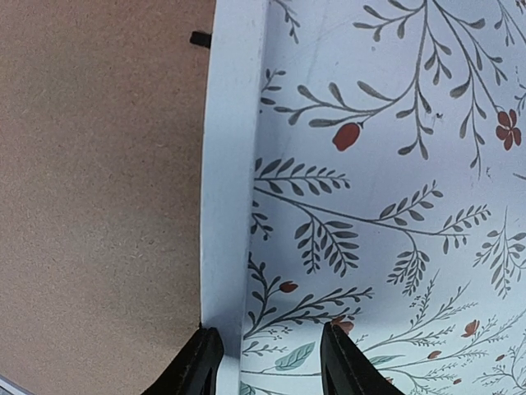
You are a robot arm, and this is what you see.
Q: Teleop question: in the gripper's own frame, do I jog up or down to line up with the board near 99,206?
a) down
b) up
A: b)
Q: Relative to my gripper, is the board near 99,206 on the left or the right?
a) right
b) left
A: b)
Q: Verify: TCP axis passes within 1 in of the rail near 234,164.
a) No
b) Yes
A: a)
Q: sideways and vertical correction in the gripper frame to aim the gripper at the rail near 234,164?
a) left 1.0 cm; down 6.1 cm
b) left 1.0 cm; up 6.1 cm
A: b)
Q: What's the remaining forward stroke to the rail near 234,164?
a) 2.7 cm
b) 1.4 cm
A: b)
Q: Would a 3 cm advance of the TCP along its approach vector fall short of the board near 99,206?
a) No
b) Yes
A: a)
